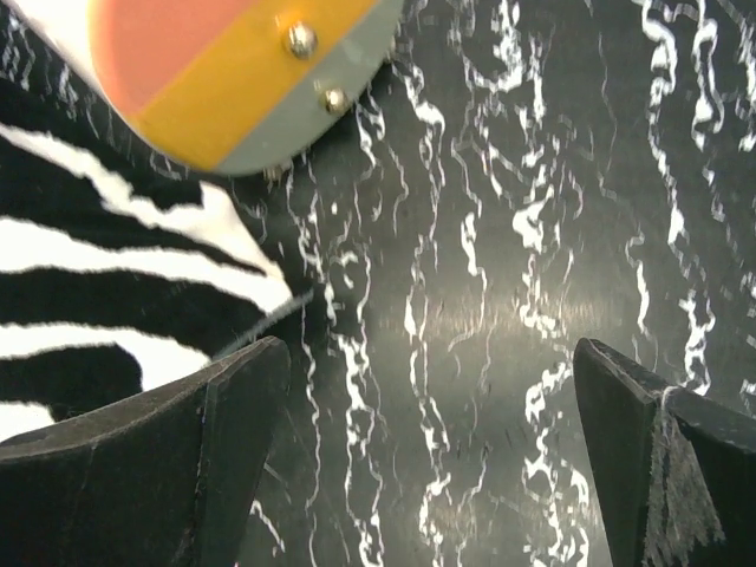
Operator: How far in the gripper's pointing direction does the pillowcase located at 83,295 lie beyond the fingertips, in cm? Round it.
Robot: 9 cm
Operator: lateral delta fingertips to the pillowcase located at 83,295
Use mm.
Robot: 188 mm left
